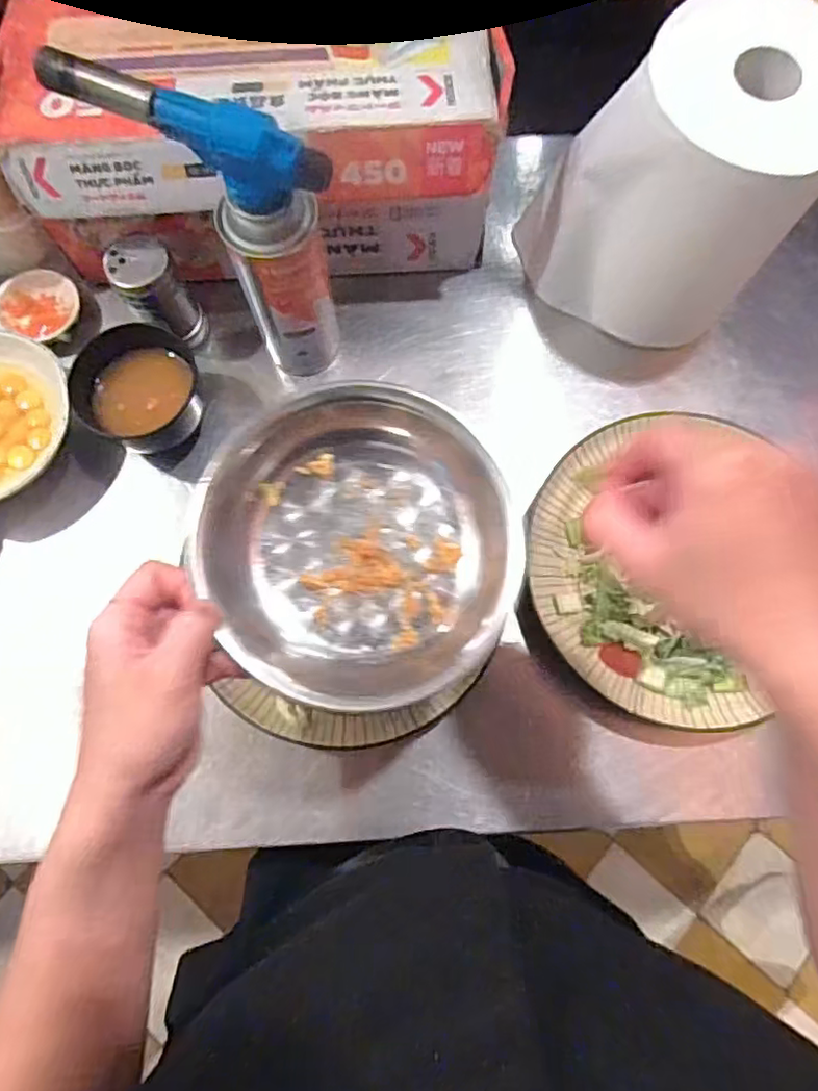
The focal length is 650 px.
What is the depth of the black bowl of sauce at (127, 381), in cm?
53.0
